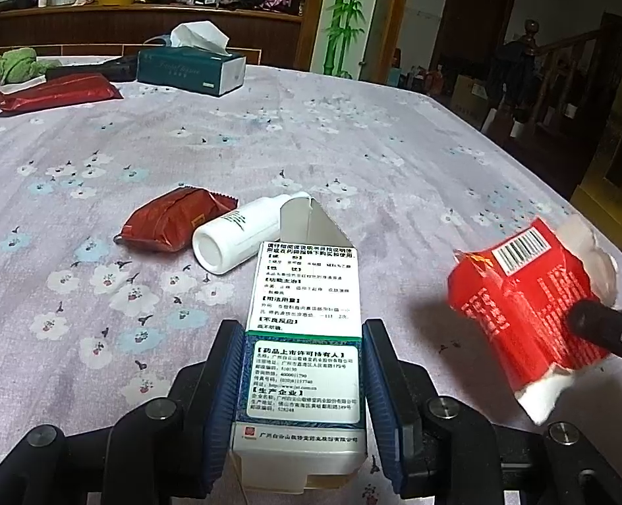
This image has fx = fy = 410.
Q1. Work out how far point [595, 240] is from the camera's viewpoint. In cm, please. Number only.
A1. 17.2

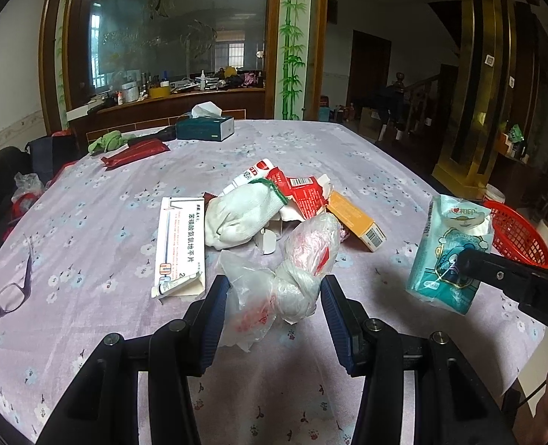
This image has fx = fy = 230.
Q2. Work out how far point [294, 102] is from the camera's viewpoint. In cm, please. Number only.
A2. 124.6

